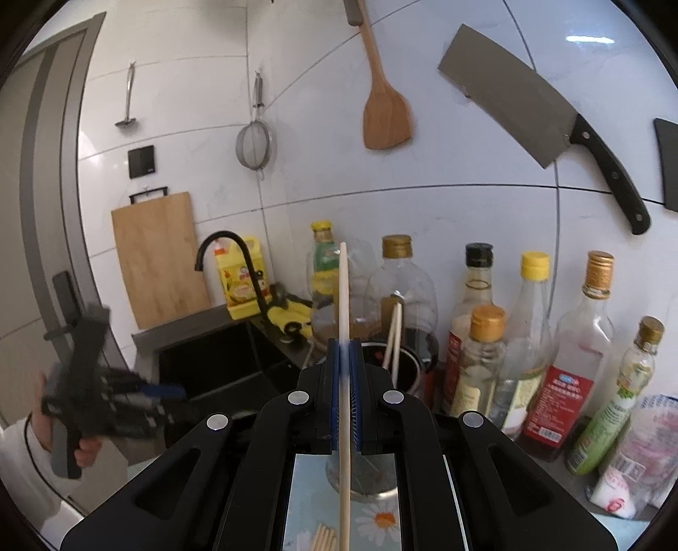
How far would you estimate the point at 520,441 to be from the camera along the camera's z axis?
22.6 centimetres

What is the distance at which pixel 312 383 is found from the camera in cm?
8.8

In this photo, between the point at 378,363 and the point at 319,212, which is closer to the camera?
the point at 378,363

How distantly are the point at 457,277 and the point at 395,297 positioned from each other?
0.12 m

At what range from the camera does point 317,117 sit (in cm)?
45.5

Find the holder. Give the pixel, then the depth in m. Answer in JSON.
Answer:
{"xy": [406, 364], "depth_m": 0.239}

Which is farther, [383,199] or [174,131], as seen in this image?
[174,131]

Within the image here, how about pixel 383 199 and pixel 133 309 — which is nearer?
pixel 383 199

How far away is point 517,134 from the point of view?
0.20 m

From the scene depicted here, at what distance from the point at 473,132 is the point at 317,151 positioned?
0.33 metres

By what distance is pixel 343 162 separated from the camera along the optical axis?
0.44 m

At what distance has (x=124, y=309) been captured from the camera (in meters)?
0.59

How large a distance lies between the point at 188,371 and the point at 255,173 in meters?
0.66

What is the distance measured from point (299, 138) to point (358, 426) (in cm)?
59.4

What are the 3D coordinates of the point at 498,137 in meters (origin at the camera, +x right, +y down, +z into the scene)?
(0.179, -0.163, 0.220)

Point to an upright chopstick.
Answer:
[344, 296]

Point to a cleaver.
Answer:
(546, 131)

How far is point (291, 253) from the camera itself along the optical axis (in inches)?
28.20

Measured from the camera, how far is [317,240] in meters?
0.48

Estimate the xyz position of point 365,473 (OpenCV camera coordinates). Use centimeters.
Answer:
(2.6, 18.6, 20.2)
